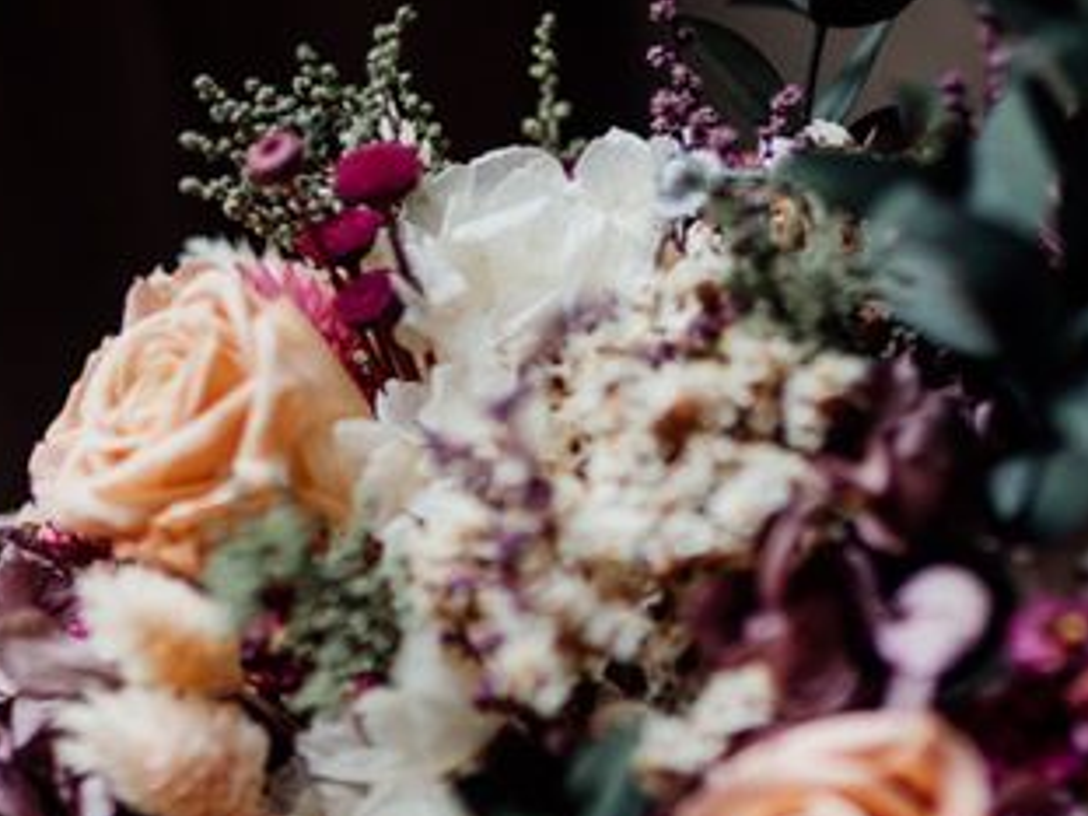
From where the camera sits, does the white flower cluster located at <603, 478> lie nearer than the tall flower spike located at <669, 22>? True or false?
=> True
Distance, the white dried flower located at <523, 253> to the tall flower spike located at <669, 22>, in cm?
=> Just about 5.1 cm.
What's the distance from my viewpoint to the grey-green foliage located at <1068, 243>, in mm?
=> Approximately 447 mm.
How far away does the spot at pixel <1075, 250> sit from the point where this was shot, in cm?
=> Close to 44.7 cm.
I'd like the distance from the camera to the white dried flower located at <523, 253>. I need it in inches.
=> I'd estimate 19.6 in.
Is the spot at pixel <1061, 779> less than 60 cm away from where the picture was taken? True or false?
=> True
